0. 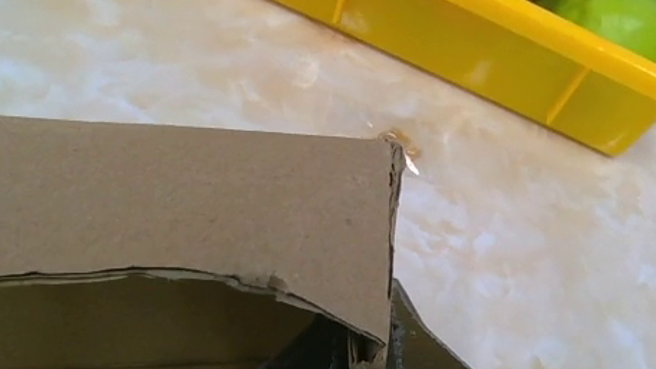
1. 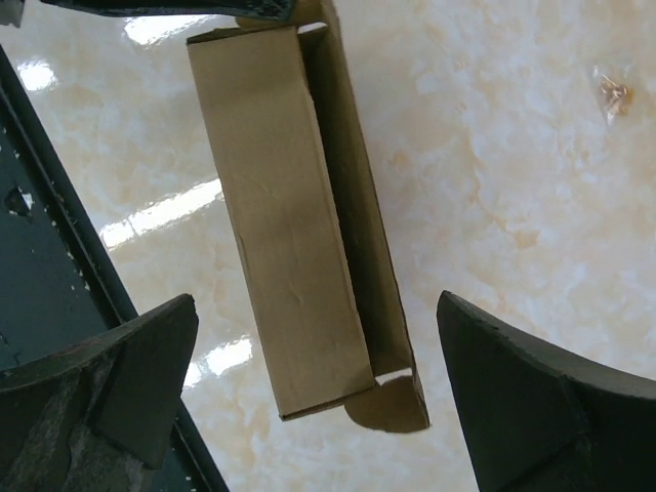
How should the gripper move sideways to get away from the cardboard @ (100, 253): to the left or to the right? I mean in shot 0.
right

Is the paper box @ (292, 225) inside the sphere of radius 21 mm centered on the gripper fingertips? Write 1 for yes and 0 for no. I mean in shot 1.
0

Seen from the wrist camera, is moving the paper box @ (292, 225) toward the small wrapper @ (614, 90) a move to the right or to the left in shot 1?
right

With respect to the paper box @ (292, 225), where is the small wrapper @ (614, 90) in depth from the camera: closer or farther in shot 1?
farther

